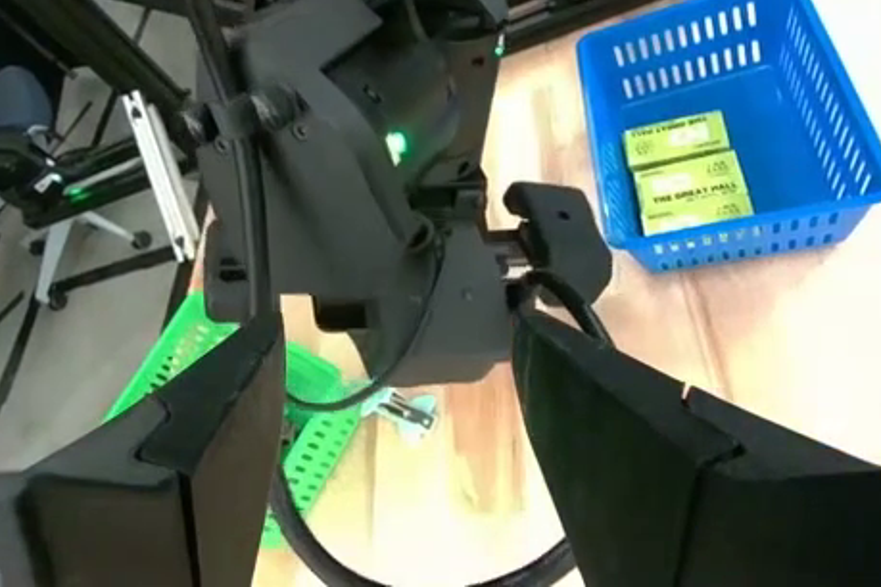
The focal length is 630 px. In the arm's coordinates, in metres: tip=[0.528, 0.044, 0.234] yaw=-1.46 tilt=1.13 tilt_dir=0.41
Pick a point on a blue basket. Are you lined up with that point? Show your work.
Blue basket: at (741, 108)
Where the gripper would land if it went straight down: (674, 580)
Gap right in the image ≈ 0.110 m
Gap up in the image ≈ 0.232 m
Image right, in the arm's axes = (cos(yaw), sin(yaw)) = (cos(-1.46), sin(-1.46)) = (0.111, -0.994)
Image up, in the arm's axes = (-sin(yaw), cos(yaw)) = (0.994, 0.111)
Move = gap right × image right + gap up × image up = 0.110 × (0.111, -0.994) + 0.232 × (0.994, 0.111) = (0.243, -0.084) m
New position = tip + move = (0.528, 0.044) + (0.243, -0.084) = (0.771, -0.040) m
Length of the move = √(0.243² + (-0.084)²) = 0.257 m
Lined up (within 0.02 m)? 0.257 ≥ 0.02, so no
